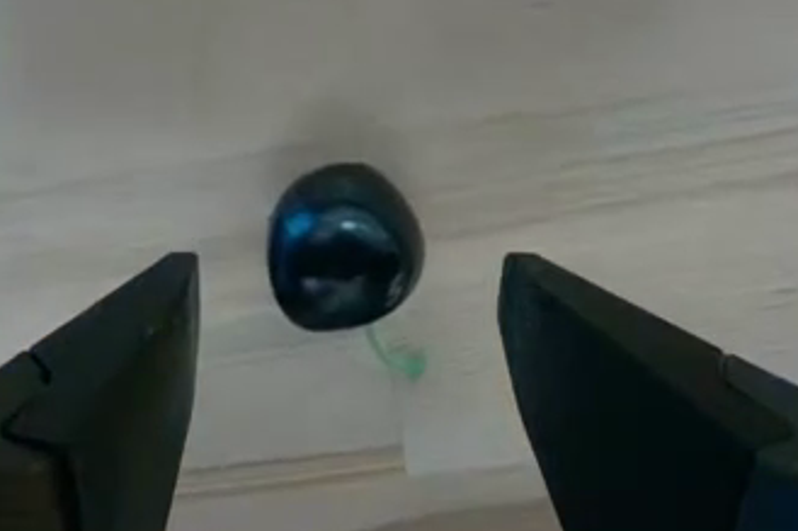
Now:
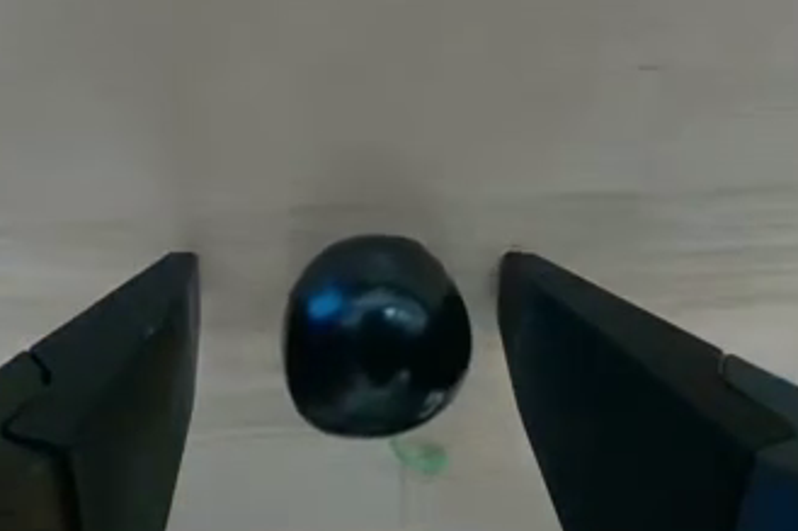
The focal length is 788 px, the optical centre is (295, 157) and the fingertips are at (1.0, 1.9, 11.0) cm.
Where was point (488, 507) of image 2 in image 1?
[469, 407]
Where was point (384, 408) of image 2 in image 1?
[357, 305]
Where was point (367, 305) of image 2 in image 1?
[334, 220]
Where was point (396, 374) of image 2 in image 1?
[363, 276]
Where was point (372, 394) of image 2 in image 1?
[346, 296]
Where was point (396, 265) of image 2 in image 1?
[355, 185]
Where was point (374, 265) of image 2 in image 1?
[338, 187]
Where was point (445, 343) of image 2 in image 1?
[399, 245]
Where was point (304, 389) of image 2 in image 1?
[290, 299]
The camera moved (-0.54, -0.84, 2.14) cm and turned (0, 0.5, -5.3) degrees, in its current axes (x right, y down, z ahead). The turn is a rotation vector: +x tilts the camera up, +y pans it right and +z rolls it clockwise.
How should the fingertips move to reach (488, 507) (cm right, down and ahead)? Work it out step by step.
In image 1: (469, 407)
Lens distortion: small
Corrected for the turn = (469, 407) rotated by (0, -0.5, 5.3) degrees = (438, 421)
Disparity in y = 421 − 507 = -86 px
Pixels from centre = 421 − 157 = 264 px
Depth = (focal length × move down − pixels from centre × move ahead) / disparity = (788 × (-0.84) − 264 × 2.14) / (-86) = (-661.92 − 564.96) / (-86) = -1226.88 / (-86) = 14.3 cm
Right of the camera = (x − centre x) × depth / focal length = (488 − 295) × 14.3 / 788 = 3.5 cm
Down from the camera = (y − centre y) × depth / focal length = (507 − 157) × 14.3 / 788 = 6.4 cm
Offset = (right, down, depth) − fingertips = (3.5, 6.4, 14.3) − (1.0, 1.9, 11.0) = (2.5, 4.5, 3.3) cm
Would closing now pinch that exact spot? no
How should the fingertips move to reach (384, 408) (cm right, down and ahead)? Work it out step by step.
In image 1: (357, 305)
Lens distortion: small
Corrected for the turn = (357, 305) rotated by (0, -0.5, 5.3) degrees = (336, 310)
Disparity in y = 310 − 408 = -98 px
Pixels from centre = 310 − 157 = 153 px
Depth = (focal length × move down − pixels from centre × move ahead) / disparity = (788 × (-0.84) − 153 × 2.14) / (-98) = (-661.92 − 327.42) / (-98) = -989.34 / (-98) = 10.1 cm
Right of the camera = (x − centre x) × depth / focal length = (384 − 295) × 10.1 / 788 = 1.1 cm
Down from the camera = (y − centre y) × depth / focal length = (408 − 157) × 10.1 / 788 = 3.2 cm
Offset = (right, down, depth) − fingertips = (1.1, 3.2, 10.1) − (1.0, 1.9, 11.0) = (0.1, 1.3, -0.9) cm
Would closing now pinch that exact spot? yes
